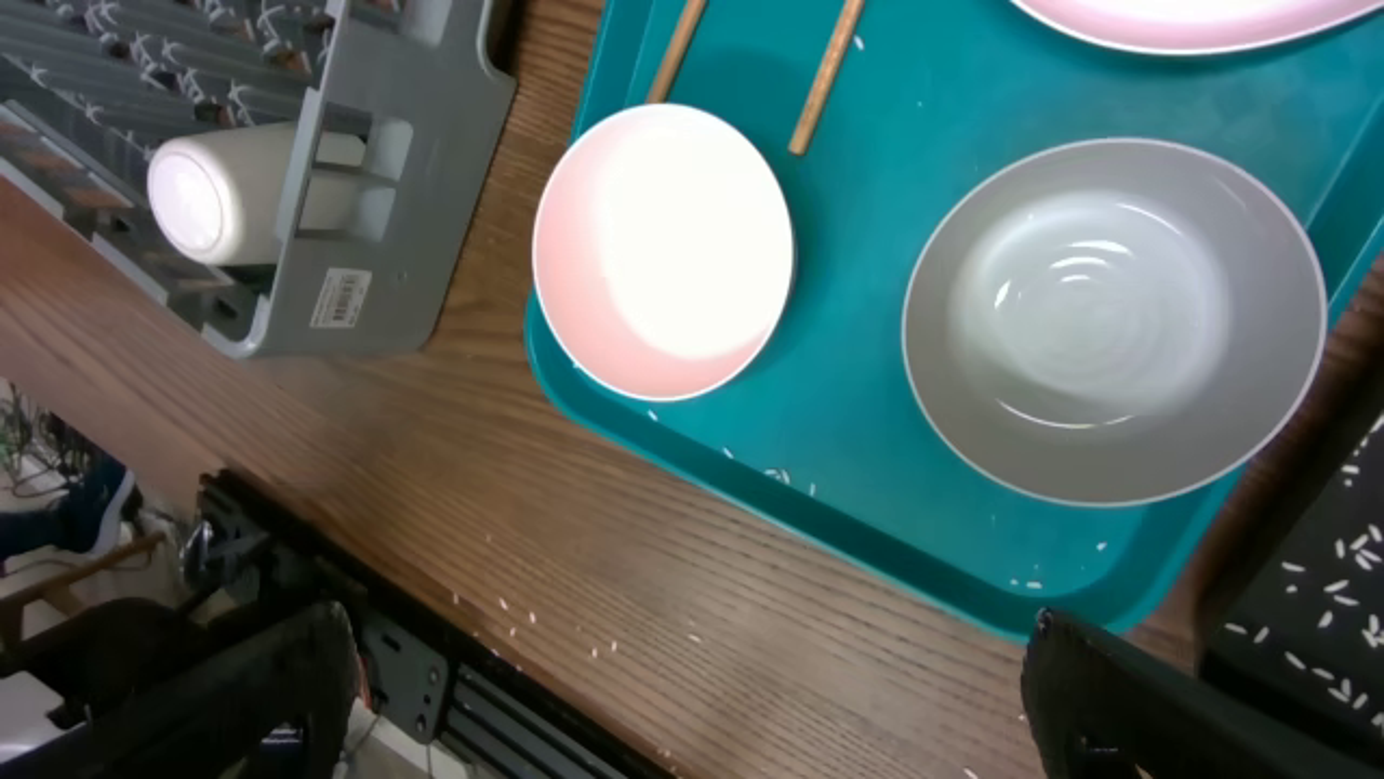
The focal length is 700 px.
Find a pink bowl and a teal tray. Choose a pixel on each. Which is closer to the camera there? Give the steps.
Pink bowl: at (660, 228), depth ~ 31.2 cm
Teal tray: at (967, 87), depth ~ 27.2 cm
Depths: 27.2 < 31.2
Answer: teal tray
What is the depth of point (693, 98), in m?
0.32
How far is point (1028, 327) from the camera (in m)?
0.27
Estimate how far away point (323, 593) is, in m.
0.44
